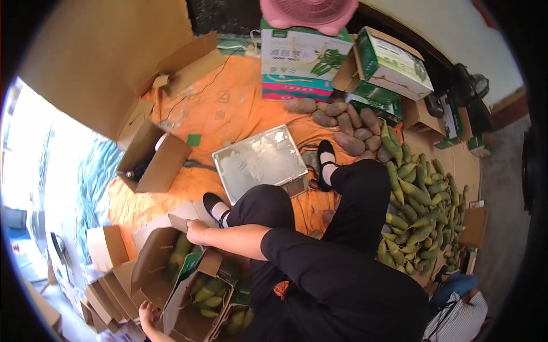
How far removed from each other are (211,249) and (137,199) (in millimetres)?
555

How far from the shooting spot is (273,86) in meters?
0.758

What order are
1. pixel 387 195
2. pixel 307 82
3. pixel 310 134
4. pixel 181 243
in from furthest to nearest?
pixel 310 134, pixel 307 82, pixel 181 243, pixel 387 195

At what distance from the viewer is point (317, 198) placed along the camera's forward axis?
2.554 feet

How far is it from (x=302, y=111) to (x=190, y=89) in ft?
2.135

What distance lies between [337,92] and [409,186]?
63.9 centimetres

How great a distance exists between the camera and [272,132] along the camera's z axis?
72.2 centimetres

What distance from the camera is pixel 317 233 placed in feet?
2.498

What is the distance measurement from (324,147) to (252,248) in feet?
2.111

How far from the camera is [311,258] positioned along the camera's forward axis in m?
0.216

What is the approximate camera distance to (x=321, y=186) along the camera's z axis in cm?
76.2

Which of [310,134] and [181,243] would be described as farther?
[310,134]

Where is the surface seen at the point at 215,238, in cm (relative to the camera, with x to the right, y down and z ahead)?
(-11.9, 15.2, 35.4)

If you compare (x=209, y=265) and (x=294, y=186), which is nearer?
(x=209, y=265)

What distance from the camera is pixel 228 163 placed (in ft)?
2.253

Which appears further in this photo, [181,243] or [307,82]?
[307,82]

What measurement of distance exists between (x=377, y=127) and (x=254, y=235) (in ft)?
2.744

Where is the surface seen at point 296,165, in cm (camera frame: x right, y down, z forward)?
(11.1, -1.6, 70.3)

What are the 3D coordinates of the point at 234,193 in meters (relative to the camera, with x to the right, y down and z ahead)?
(-0.135, 0.091, 0.665)

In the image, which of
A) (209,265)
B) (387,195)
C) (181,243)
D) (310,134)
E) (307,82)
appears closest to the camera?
(387,195)

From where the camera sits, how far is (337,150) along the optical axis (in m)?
0.830

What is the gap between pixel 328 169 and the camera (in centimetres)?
71.7

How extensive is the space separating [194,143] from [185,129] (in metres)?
0.109
